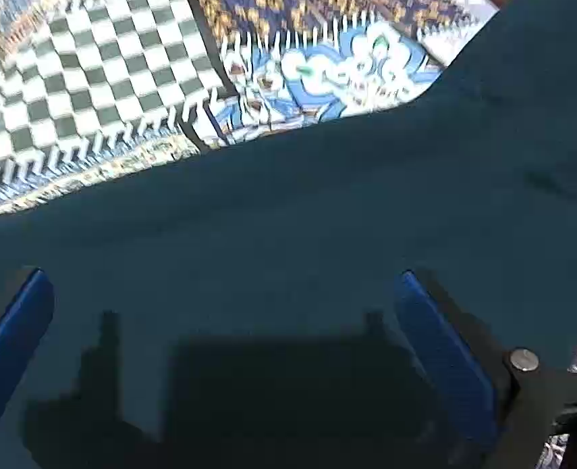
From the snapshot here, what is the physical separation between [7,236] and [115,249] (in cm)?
5.6

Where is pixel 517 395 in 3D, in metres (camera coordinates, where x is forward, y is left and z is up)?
(0.069, -0.046, -0.033)

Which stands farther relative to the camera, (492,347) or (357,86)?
(357,86)

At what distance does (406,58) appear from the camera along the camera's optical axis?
0.308m

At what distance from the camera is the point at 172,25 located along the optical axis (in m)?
0.256

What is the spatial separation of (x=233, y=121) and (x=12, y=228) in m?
0.147

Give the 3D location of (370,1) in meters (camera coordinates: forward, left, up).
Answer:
(0.340, -0.084, 0.211)

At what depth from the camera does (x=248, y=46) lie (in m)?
0.272

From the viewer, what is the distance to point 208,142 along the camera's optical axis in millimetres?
242

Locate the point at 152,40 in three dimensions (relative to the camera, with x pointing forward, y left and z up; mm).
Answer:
(251, 92, 131)

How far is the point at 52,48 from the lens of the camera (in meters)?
0.217

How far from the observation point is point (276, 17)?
0.296 metres

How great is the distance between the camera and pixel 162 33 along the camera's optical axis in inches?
9.96

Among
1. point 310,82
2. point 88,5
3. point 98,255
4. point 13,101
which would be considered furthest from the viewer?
point 310,82

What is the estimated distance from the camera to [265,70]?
277 millimetres

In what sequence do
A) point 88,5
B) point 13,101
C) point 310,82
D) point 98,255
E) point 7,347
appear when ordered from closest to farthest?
1. point 7,347
2. point 98,255
3. point 13,101
4. point 88,5
5. point 310,82

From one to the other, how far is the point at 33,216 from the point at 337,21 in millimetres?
281

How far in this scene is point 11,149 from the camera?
204mm

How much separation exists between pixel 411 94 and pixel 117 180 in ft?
0.767

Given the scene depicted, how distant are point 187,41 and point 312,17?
117 mm

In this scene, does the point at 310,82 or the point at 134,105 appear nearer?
the point at 134,105

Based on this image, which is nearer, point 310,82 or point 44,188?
point 44,188

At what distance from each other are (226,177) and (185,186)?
0.062 feet
